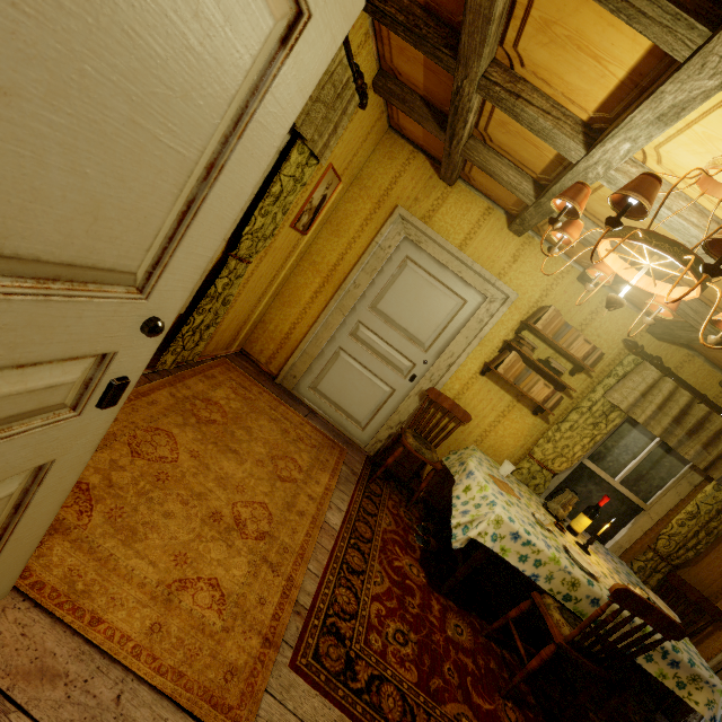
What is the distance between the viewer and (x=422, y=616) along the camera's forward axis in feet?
8.20

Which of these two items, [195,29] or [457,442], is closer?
[195,29]

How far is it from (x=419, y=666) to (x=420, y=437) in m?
1.96

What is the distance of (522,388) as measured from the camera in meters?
3.56

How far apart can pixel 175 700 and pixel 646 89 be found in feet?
9.91

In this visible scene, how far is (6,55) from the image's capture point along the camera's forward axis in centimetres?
39

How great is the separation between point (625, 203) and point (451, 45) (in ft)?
4.29

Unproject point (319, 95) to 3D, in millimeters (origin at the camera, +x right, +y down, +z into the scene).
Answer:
(-242, -1562, 2123)

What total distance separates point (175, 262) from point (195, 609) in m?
1.58

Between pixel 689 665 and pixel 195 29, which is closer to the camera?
pixel 195 29

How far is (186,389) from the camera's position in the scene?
2947 millimetres

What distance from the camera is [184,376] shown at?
3.09 m

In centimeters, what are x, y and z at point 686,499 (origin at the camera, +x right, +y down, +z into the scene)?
(333, 141, 369)

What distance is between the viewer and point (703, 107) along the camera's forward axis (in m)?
1.41

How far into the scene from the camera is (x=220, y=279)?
263 centimetres

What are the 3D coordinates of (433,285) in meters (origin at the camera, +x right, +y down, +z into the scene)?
(0.78, -0.80, 3.85)

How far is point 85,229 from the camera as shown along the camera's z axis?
60 centimetres

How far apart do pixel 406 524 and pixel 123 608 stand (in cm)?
245

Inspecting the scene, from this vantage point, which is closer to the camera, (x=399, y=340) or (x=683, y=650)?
(x=683, y=650)

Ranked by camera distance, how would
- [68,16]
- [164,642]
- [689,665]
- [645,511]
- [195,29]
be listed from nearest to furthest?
[68,16] < [195,29] < [164,642] < [689,665] < [645,511]

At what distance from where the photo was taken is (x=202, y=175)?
30.5 inches

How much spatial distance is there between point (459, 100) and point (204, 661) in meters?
3.19

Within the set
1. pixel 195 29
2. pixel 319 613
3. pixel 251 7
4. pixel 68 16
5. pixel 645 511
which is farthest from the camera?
pixel 645 511
